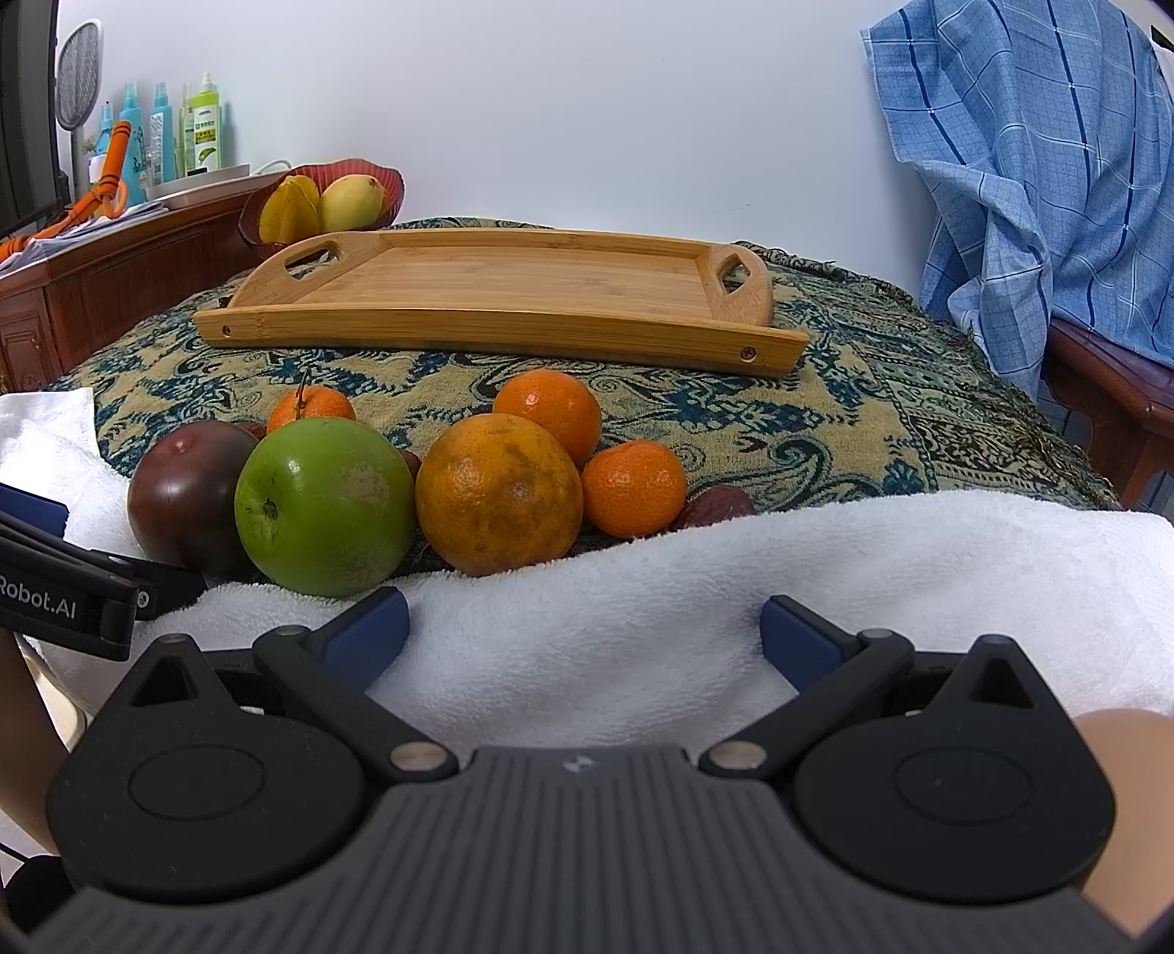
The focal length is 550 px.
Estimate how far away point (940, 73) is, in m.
0.486
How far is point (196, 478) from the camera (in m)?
0.151
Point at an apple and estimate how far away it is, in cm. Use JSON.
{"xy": [323, 492], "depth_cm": 13.8}
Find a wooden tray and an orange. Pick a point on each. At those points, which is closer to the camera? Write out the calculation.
Wooden tray: at (430, 276), depth ≈ 39.2 cm
Orange: at (499, 492), depth ≈ 14.8 cm
Comparison: 14.8 < 39.2
Answer: orange
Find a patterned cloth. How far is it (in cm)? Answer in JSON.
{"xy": [890, 402], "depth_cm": 26.9}
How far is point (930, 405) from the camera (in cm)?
27.5
